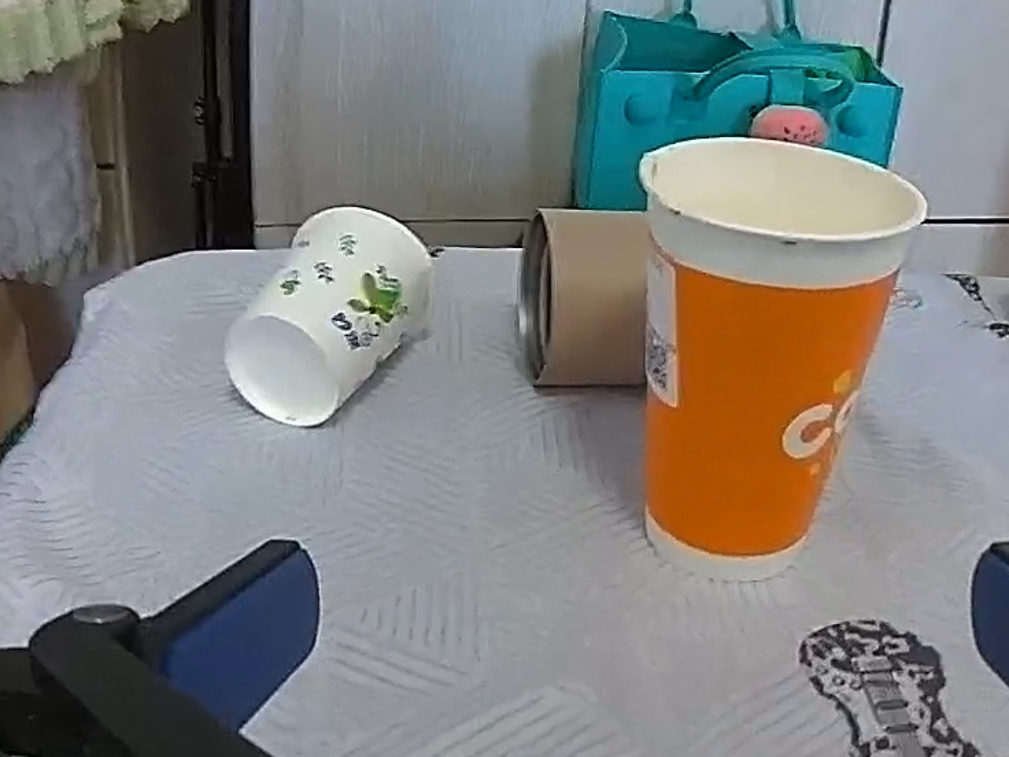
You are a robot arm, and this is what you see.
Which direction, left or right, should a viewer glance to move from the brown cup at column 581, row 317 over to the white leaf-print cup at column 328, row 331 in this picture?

left

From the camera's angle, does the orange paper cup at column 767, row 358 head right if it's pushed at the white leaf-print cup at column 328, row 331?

no

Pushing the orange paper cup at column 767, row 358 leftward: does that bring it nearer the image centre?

yes

